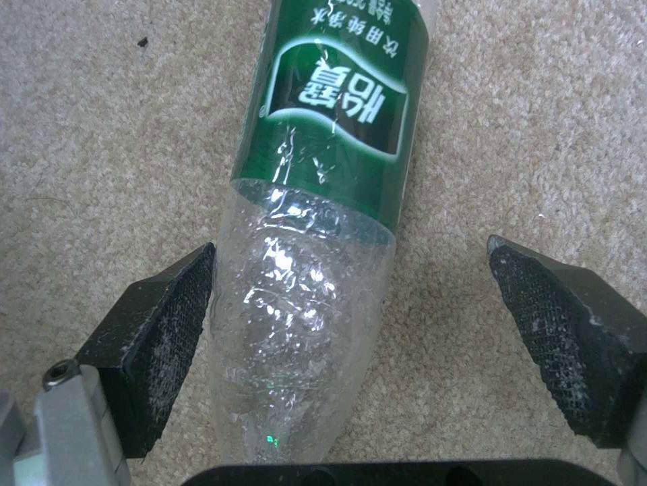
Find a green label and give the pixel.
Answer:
(311, 158)

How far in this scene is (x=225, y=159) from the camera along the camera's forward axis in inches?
6.18
